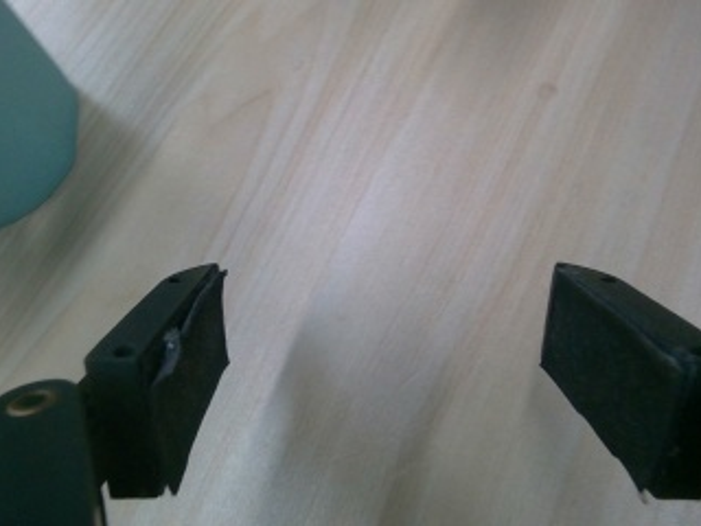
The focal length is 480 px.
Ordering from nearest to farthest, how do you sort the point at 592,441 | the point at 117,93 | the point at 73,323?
the point at 592,441, the point at 73,323, the point at 117,93

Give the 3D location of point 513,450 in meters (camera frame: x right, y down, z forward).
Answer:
(0.044, 0.051, 0.129)

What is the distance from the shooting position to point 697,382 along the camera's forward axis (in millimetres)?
66

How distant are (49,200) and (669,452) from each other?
0.602 feet

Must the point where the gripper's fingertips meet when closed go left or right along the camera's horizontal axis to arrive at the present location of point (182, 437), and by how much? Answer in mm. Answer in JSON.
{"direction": "left", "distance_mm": 34}

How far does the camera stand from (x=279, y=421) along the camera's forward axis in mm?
138

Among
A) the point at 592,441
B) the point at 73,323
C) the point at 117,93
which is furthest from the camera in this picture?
the point at 117,93

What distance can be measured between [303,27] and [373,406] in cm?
13.6

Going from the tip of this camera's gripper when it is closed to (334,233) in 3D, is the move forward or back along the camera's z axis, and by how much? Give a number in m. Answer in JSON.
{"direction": "forward", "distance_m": 0.038}

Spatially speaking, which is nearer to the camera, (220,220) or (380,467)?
(380,467)

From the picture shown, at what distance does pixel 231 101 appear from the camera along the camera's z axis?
0.550ft

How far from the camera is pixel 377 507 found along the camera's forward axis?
129 millimetres

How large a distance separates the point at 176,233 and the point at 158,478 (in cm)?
10.0

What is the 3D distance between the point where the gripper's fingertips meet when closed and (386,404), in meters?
0.04

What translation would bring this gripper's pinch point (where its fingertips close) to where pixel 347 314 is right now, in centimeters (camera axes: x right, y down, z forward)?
(-0.8, 0.8, 3.1)

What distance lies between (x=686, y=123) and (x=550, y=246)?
0.06 meters

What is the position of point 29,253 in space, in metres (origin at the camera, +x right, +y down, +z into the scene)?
(-0.109, -0.003, 0.157)

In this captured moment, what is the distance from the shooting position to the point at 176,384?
0.07 metres

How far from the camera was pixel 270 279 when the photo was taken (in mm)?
149

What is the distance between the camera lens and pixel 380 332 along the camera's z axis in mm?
142

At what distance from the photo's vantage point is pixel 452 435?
0.13 m

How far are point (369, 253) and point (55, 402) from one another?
100 mm

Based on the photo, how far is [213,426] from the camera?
13.9 centimetres

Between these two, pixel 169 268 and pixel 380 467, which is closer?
pixel 380 467

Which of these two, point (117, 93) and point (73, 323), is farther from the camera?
point (117, 93)

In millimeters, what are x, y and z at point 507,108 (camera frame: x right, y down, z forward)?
(52, -51, 158)

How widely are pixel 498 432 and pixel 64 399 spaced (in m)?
0.11
